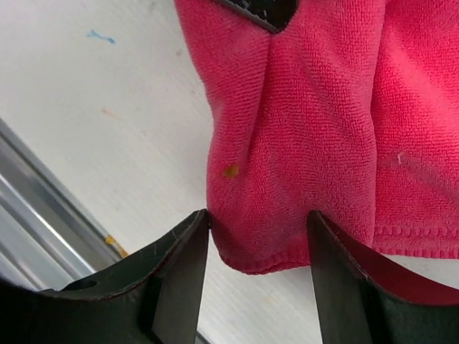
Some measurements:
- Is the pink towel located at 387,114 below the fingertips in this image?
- No
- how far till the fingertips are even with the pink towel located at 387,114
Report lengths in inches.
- Approx. 1.1 inches
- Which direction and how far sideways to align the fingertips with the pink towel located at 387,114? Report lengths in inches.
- Right: 2.1 inches
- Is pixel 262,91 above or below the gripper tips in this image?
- Above
